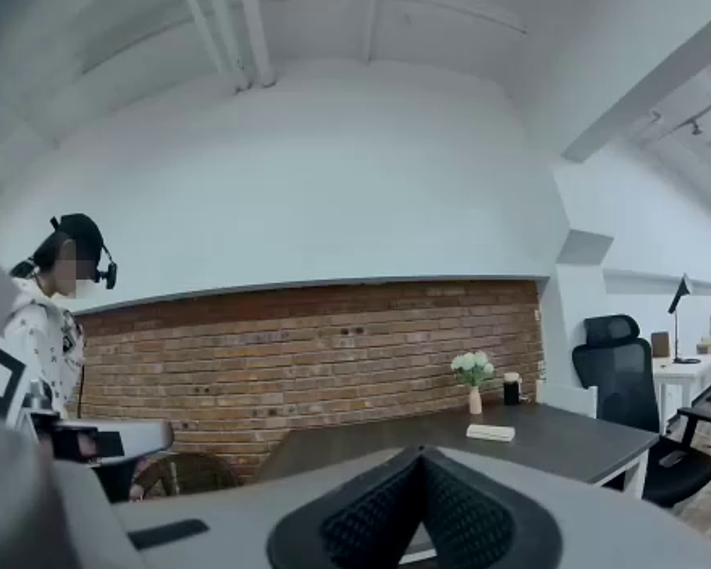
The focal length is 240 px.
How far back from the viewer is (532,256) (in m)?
1.095

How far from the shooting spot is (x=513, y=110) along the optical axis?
140.3cm

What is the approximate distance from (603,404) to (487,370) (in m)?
0.703

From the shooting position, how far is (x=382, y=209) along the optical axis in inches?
45.96

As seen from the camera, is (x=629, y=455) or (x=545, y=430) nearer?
(x=629, y=455)

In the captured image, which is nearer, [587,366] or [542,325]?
[587,366]

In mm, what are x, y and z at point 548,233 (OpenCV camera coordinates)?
(1021, -325, 1069)

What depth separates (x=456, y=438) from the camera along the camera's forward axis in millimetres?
681

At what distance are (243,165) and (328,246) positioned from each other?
0.684m

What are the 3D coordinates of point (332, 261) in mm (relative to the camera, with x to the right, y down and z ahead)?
(-104, -103, 1107)

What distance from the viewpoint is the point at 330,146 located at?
4.201ft

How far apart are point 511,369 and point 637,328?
76.3 centimetres

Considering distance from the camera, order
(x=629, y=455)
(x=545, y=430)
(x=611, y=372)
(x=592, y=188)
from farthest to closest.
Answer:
(x=592, y=188)
(x=611, y=372)
(x=545, y=430)
(x=629, y=455)

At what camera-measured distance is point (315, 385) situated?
1.101m

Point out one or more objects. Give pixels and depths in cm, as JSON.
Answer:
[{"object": "case", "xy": [488, 432], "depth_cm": 62.8}]

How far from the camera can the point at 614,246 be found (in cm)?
110.1

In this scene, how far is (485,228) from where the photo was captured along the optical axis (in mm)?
1136

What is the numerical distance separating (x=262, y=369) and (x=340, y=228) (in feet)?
2.448
